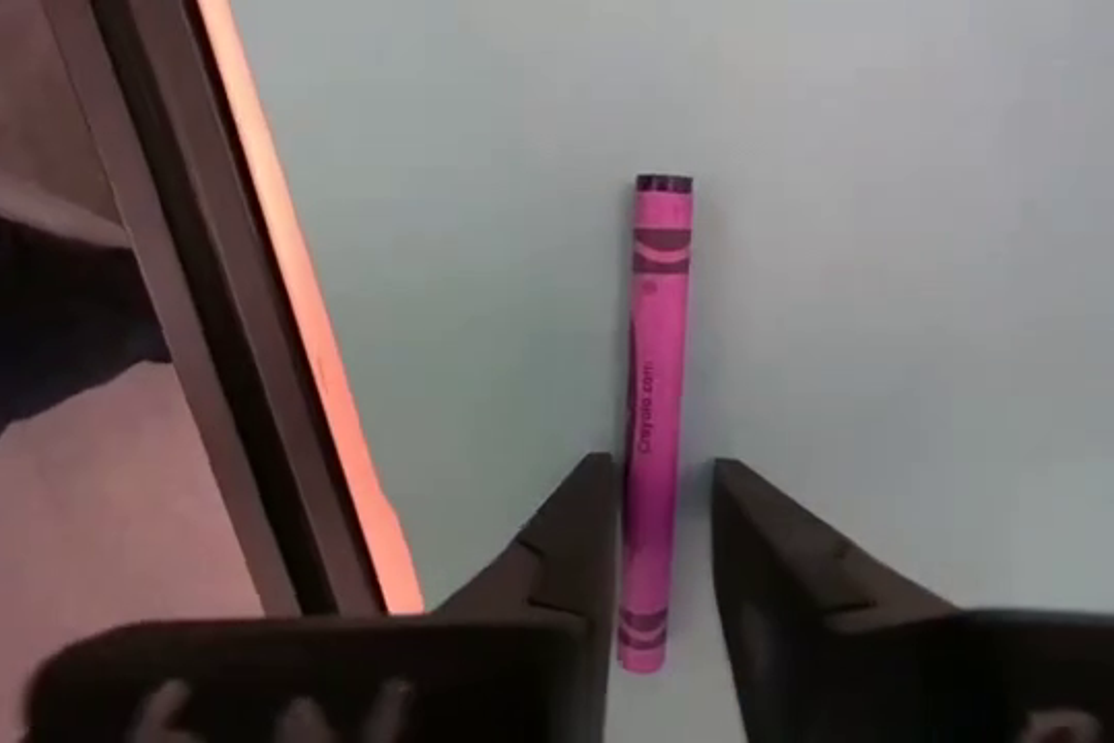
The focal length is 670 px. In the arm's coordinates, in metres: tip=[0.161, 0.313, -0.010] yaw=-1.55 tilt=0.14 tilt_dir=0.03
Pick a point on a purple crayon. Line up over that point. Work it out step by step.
Purple crayon: pixel (650, 353)
Spot straight below the gripper: (664, 485)
Error right in the image ~ -0.004 m
Error up in the image ~ 0.023 m
Image right, in the arm's axes = (cos(yaw), sin(yaw)) = (cos(-1.55), sin(-1.55)) = (0.021, -1.000)
Image up, in the arm's axes = (-sin(yaw), cos(yaw)) = (1.000, 0.021)
Move = error right * image right + error up * image up = -0.004 * (0.021, -1.000) + 0.023 * (1.000, 0.021) = (0.023, 0.004) m
Goal = tip + move = (0.161, 0.313) + (0.023, 0.004) = (0.184, 0.317) m
Distance to move = sqrt(0.023**2 + 0.004**2) = 0.023 m
Lined up already (within 0.02 m)? 0.023 >= 0.02, so no
